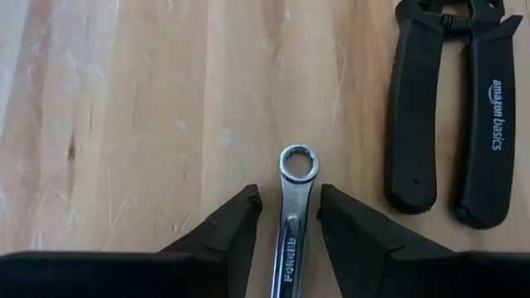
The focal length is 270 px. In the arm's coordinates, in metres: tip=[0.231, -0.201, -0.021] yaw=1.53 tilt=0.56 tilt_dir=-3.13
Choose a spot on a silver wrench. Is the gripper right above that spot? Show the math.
Silver wrench: pixel (296, 179)
Going straight down, the gripper lands at: (291, 197)
Offset right in the image ≈ 0.001 m
Offset up in the image ≈ 0.006 m
Image right, in the arm's axes = (cos(yaw), sin(yaw)) = (cos(1.53), sin(1.53)) = (0.041, 0.999)
Image up, in the arm's axes = (-sin(yaw), cos(yaw)) = (-0.999, 0.041)
Move = offset right × image right + offset up × image up = 0.001 × (0.041, 0.999) + 0.006 × (-0.999, 0.041) = (-0.006, 0.001) m
Goal = tip + move = (0.231, -0.201) + (-0.006, 0.001) = (0.225, -0.200) m
Length of the move = √((-0.006)² + 0.001²) = 0.006 m
Lined up (within 0.02 m)? 0.006 < 0.02, so yes
